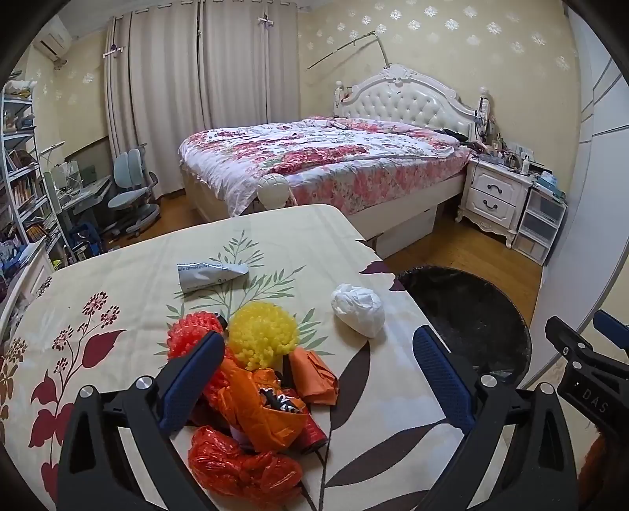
Which lies at a shorter distance from the camera: the bed @ column 322, row 157 or the white nightstand @ column 495, row 192?
The bed

Could you tell me whether the squashed grey tube @ column 212, row 275 would fit into a gap 7 cm wide? Answer yes or no.
Yes

which of the crumpled white bag @ column 358, row 310 and the squashed grey tube @ column 212, row 275 does the camera see from farther away
The squashed grey tube

The floral tablecloth @ column 118, row 283 to the bed @ column 322, row 157, how far?
75.5 cm

Can you see whether the bin @ column 464, row 310 or the desk chair @ column 130, row 188 is farther from the camera?
The desk chair

